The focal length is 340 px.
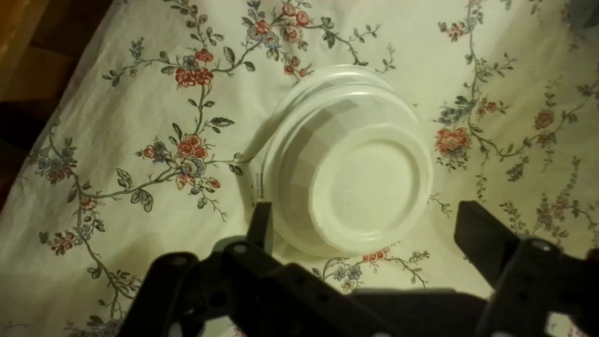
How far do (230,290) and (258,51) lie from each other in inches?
7.20

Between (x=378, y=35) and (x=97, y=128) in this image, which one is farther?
(x=378, y=35)

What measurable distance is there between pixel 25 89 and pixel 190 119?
0.303 feet

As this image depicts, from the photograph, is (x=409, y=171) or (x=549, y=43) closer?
(x=409, y=171)

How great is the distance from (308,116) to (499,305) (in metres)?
0.176

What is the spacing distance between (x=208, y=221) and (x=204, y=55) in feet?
0.387

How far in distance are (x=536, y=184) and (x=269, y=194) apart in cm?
29.6

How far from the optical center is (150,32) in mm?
229

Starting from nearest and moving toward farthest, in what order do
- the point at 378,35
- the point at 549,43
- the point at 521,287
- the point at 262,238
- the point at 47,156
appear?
1. the point at 521,287
2. the point at 262,238
3. the point at 47,156
4. the point at 378,35
5. the point at 549,43

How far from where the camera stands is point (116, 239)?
0.240 metres

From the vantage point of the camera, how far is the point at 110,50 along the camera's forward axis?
226mm

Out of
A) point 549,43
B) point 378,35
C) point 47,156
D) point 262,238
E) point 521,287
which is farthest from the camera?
point 549,43

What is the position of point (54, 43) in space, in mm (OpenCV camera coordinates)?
(-156, -81, 216)

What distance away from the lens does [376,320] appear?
0.075 meters

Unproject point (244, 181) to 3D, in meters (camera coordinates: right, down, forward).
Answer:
(-0.043, 0.007, 0.257)

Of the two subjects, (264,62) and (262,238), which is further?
(264,62)

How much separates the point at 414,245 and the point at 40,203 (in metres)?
0.304

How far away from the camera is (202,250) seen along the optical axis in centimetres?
25.3

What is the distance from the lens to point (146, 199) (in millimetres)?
240

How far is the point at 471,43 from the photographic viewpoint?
0.994 feet

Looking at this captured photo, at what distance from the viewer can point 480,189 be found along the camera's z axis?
0.340 meters

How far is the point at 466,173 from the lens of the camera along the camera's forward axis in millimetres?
330

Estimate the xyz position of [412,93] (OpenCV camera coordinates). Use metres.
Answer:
(0.095, -0.067, 0.296)
